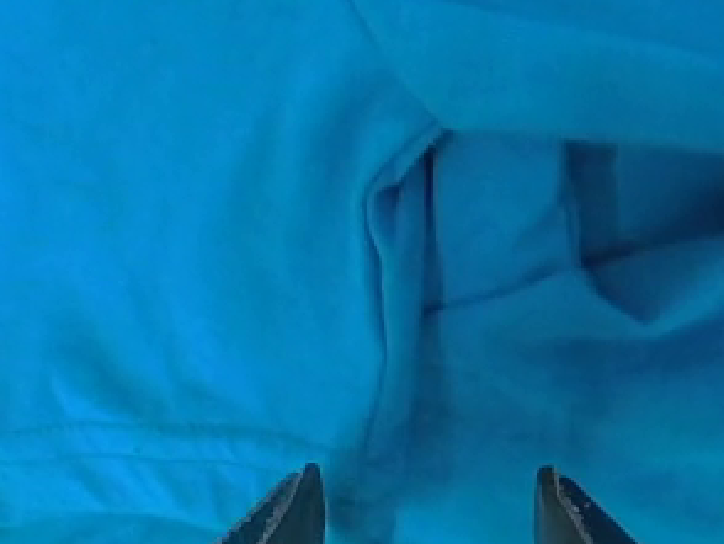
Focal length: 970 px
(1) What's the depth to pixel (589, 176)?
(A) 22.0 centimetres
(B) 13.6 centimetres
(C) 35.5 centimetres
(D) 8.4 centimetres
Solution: (B)
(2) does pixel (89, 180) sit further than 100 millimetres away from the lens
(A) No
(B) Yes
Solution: (B)
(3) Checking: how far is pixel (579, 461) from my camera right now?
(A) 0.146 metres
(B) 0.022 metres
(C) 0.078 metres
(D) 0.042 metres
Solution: (A)
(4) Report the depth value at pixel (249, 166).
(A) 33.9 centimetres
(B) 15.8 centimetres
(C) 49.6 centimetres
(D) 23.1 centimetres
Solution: (B)
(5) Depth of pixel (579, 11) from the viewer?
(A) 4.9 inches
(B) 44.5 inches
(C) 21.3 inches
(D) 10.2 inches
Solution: (A)
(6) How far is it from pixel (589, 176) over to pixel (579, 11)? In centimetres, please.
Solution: 2.3 centimetres
